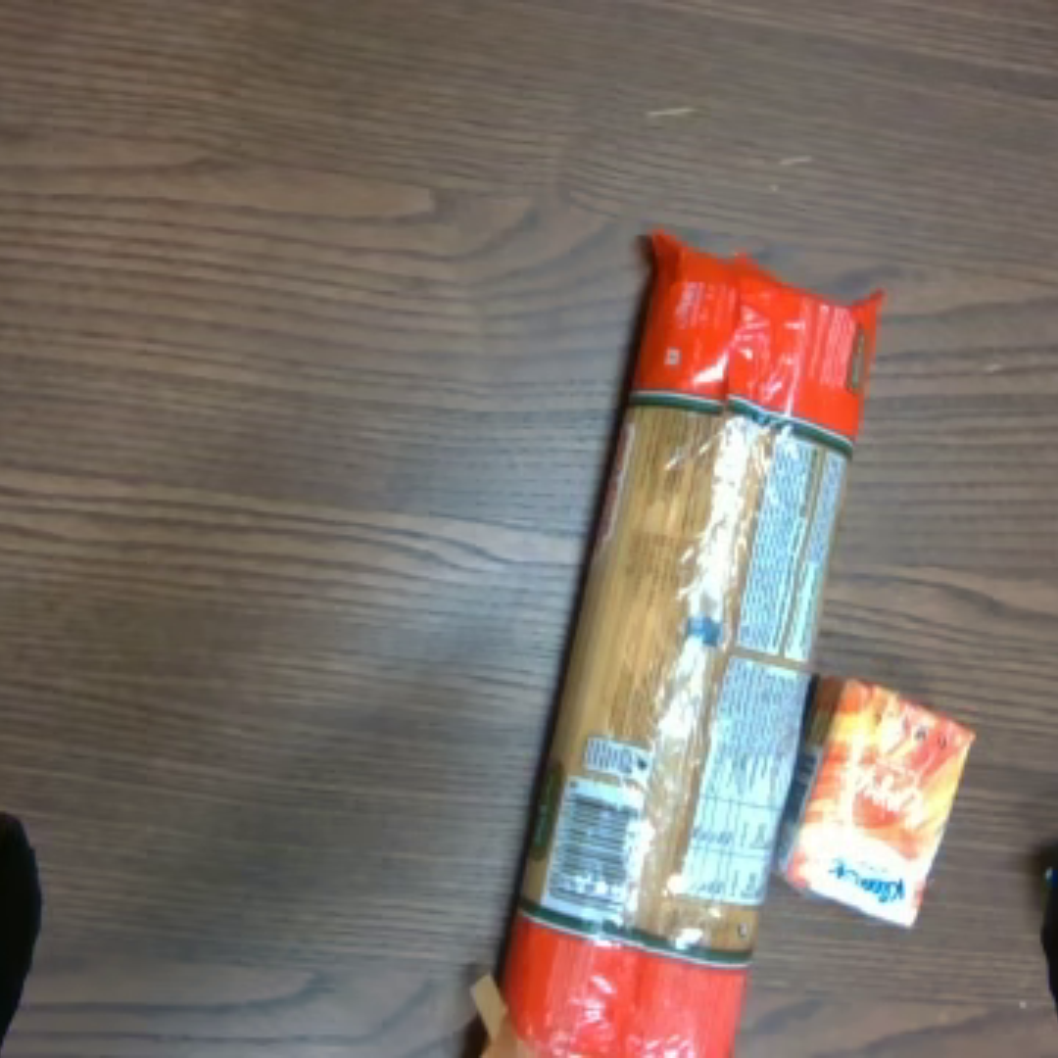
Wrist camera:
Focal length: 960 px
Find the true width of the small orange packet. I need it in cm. 6 centimeters
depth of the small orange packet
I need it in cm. 33 centimeters
